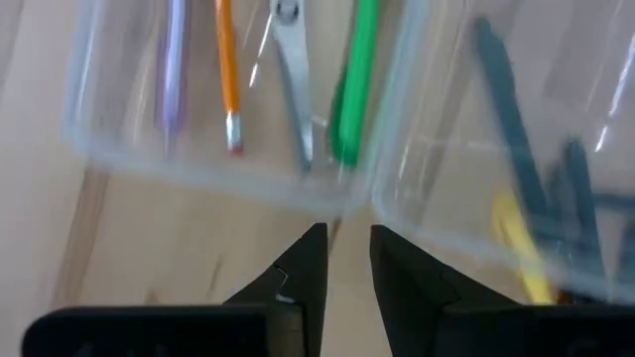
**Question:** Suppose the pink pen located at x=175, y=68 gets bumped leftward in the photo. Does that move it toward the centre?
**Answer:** no

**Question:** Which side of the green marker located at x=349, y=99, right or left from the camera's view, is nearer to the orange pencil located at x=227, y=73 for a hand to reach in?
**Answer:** left

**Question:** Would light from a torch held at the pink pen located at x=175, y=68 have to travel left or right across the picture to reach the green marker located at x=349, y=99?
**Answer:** right

